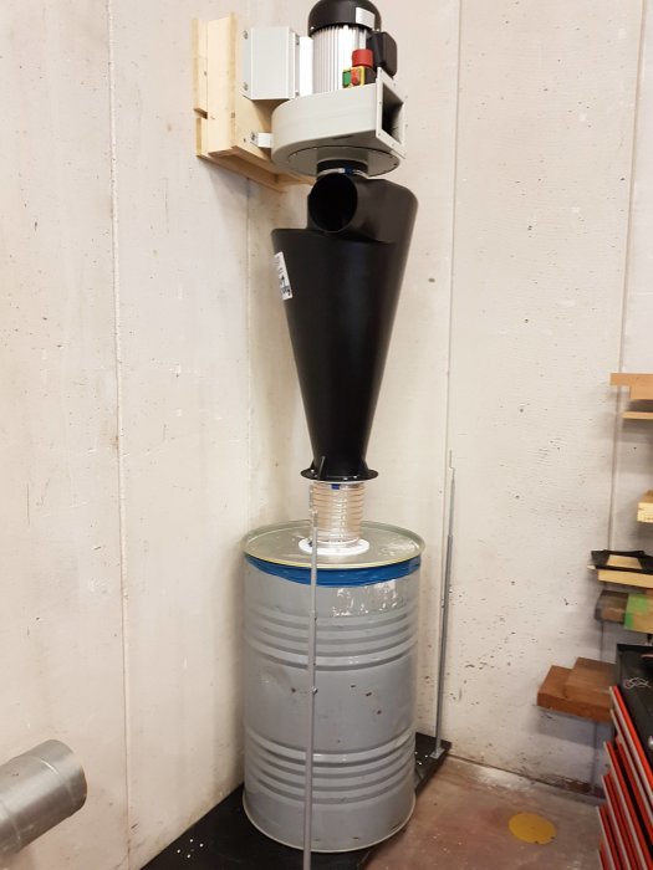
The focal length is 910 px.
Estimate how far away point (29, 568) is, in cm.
197.4
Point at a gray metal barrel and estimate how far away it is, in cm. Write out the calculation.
Location: (341, 682)
Edge pixels: (328, 849), (363, 523)
Size in pixels = √((363 - 328)² + (849 - 523)²) = 328 px
True size ≈ 84.2 cm
Distance from the camera = focal length · true size / size in pixels = 910 · 84.2 / 328 = 233.6 cm
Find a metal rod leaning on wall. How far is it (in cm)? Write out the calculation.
Location: (444, 614)
Edge pixels: (437, 756), (452, 467)
Size in pixels = √((452 - 437)² + (756 - 467)²) = 289 px
True size ≈ 88.4 cm
Distance from the camera = focal length · true size / size in pixels = 910 · 88.4 / 289 = 278.4 cm
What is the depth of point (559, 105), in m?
2.562
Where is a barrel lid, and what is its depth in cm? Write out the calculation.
Location: (300, 530)
Edge pixels: (243, 544), (423, 547)
Size in pixels = √((423 - 243)² + (547 - 544)²) = 180 px
True size ≈ 49.5 cm
Distance from the camera = focal length · true size / size in pixels = 910 · 49.5 / 180 = 250.2 cm
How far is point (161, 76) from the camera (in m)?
2.201
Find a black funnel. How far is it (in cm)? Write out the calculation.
Location: (345, 310)
Edge pixels: (332, 479), (355, 175)
Size in pixels = √((355 - 332)² + (479 - 175)²) = 305 px
True size ≈ 77.1 cm
Distance from the camera = focal length · true size / size in pixels = 910 · 77.1 / 305 = 230.0 cm
